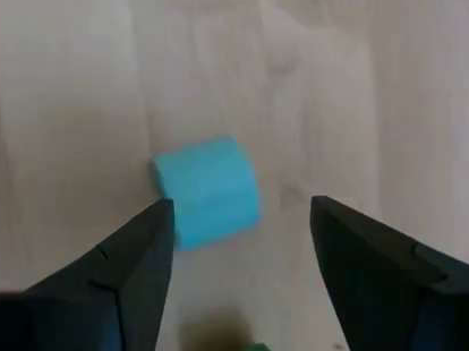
<question>How should I move — left/right, up/down — so the gripper aims at the cyan half-disc block? (Unit: centimeters)</question>
<answer>left 1.0 cm and up 0.5 cm</answer>
<question>What's the depth of the cyan half-disc block in this frame? (Unit: centimeters)</question>
<answer>approx. 12.4 cm</answer>
